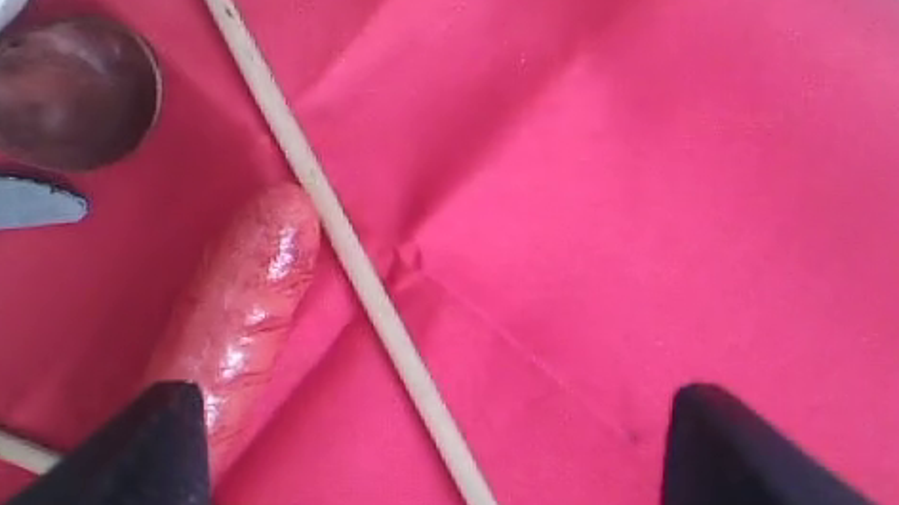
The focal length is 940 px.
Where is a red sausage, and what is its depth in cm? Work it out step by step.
Pixel: (231, 321)
Endpoints: (179, 303), (280, 343)
Span in the image = √((280 − 179)² + (343 − 303)²) = 109 px
Real span ≈ 2.7 cm
Depth = focal length × real span ÷ span in the image = 940 × 2.7 ÷ 109 = 23.3 cm
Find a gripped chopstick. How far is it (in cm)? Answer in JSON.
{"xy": [412, 370], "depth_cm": 24.4}
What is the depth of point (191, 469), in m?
0.110
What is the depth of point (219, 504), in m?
0.249
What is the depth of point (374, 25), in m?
0.250
